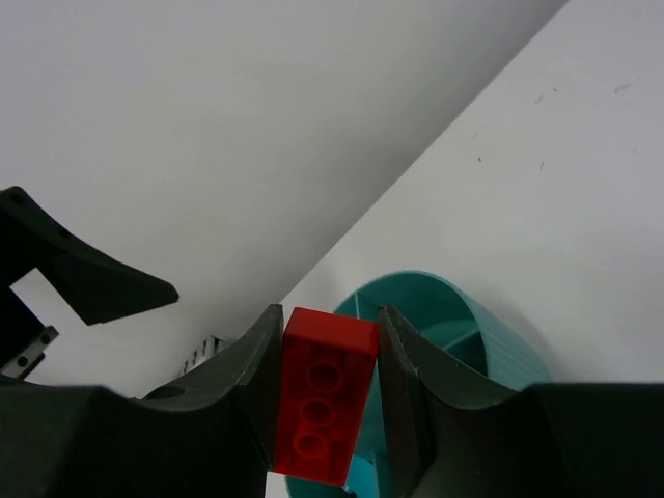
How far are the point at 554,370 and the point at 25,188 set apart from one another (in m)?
0.62

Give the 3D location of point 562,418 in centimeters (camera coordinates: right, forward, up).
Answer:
(1.9, 3.4, -1.4)

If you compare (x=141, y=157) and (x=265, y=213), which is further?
(x=265, y=213)

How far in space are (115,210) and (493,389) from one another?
587mm

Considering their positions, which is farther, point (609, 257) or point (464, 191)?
point (464, 191)

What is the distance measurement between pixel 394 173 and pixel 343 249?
0.481 feet

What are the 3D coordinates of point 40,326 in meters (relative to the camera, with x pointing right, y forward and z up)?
(-0.195, 0.263, -0.047)

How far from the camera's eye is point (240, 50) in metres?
0.46

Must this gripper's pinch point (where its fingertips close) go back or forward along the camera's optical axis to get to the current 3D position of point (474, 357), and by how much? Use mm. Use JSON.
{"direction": "forward", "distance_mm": 46}

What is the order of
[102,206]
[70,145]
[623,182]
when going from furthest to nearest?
[102,206], [70,145], [623,182]

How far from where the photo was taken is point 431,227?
15.62 inches

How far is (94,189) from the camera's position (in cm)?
53.0

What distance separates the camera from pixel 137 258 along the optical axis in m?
0.60

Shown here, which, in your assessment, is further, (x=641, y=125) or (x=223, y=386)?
(x=641, y=125)

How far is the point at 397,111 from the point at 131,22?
0.32 m

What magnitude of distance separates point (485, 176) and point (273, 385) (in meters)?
0.33

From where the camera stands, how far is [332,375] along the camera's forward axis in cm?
13.3

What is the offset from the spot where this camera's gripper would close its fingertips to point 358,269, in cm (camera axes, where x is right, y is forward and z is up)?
(2.4, 30.8, 0.5)

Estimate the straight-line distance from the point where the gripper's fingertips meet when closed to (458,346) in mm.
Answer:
77

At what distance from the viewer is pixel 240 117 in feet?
1.66

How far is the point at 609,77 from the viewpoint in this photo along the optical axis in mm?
321

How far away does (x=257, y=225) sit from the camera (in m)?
0.59

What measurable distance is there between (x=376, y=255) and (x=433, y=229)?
76 millimetres

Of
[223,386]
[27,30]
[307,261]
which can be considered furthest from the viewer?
[307,261]

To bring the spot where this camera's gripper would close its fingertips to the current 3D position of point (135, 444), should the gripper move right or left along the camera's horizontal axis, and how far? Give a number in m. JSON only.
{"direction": "left", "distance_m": 0.018}

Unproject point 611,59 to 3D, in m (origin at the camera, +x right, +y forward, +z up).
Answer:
(0.221, 0.328, 0.158)

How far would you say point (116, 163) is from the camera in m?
0.52
